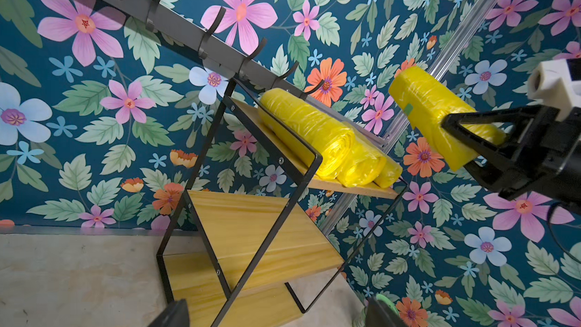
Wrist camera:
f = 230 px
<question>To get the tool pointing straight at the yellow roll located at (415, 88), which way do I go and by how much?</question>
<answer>Right: 16.3 cm, up: 5.3 cm.</answer>
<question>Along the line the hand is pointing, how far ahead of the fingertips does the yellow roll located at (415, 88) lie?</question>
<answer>23.9 cm.</answer>
